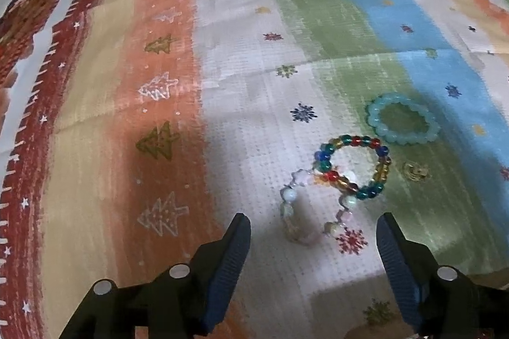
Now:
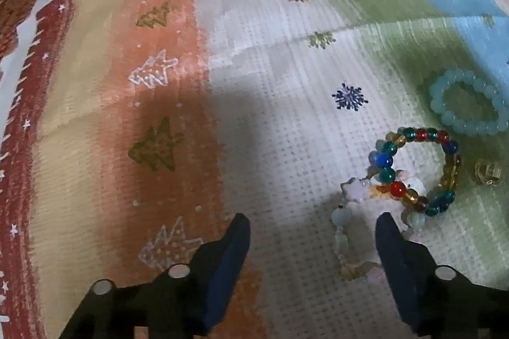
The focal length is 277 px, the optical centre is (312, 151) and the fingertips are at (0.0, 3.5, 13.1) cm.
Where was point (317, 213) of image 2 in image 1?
[273, 192]
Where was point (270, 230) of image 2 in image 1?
[237, 201]
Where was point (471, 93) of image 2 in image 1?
[406, 111]
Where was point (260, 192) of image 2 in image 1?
[232, 176]
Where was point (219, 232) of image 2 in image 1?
[201, 203]
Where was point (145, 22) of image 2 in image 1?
[152, 48]
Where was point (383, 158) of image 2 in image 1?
[324, 155]
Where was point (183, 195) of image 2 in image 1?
[176, 176]
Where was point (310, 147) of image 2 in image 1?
[271, 146]
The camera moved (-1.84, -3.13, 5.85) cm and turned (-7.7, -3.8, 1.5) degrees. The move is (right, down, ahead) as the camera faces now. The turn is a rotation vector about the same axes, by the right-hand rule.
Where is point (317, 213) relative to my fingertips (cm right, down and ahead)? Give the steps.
Match in image 1: (273, 192)
Lens distortion: small
With the camera's turn undone = (273, 192) rotated by (7.7, 3.8, -1.5) degrees = (293, 155)
Parallax in y = 155 − 213 = -58 px
Pixels from centre = 155 − 151 = 4 px
Depth = (focal length × move down − pixels from centre × move ahead) ÷ parallax = (277 × (-3.13) − 4 × 5.85) ÷ (-58) = (-867.01 − 23.4) ÷ (-58) = -890.41 ÷ (-58) = 15.4 cm
Right of the camera = (x − centre x) × depth ÷ focal length = (317 − 312) × 15.4 ÷ 277 = 0.3 cm
Down from the camera = (y − centre y) × depth ÷ focal length = (213 − 151) × 15.4 ÷ 277 = 3.4 cm
From the fingertips = (right, down, depth) − fingertips = (0.3, 3.4, 15.4) − (0.0, 3.5, 13.1) = (0.3, -0.1, 2.3) cm
Between the fingers? no
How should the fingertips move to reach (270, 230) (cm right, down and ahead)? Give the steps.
Match in image 1: (237, 201)
Lens distortion: small
With the camera's turn undone = (237, 201) rotated by (7.7, 3.8, -1.5) degrees = (258, 164)
Parallax in y = 164 − 230 = -66 px
Pixels from centre = 164 − 151 = 13 px
Depth = (focal length × move down − pixels from centre × move ahead) ÷ parallax = (277 × (-3.13) − 13 × 5.85) ÷ (-66) = (-867.01 − 76.05) ÷ (-66) = -943.06 ÷ (-66) = 14.3 cm
Right of the camera ≈ -2.3 cm
Down from the camera ≈ 4.2 cm
From the fingertips = (right, down, depth) − fingertips = (-2.3, 4.2, 14.3) − (0.0, 3.5, 13.1) = (-2.3, 0.7, 1.2) cm
Between the fingers? maybe
